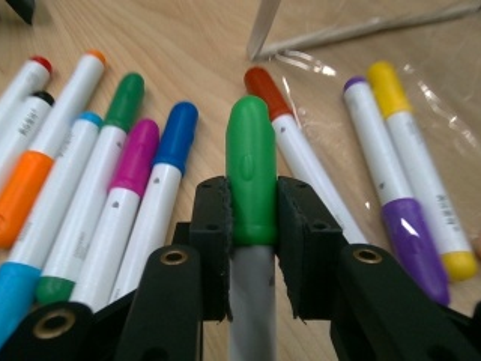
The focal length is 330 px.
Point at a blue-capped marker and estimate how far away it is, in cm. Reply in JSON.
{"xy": [146, 239], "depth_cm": 13.9}
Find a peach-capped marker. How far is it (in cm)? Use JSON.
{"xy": [9, 211], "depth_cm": 14.4}
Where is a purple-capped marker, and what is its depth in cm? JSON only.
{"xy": [93, 285], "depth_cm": 12.8}
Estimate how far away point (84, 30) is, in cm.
24.7
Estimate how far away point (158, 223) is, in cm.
14.4
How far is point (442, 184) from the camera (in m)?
0.15
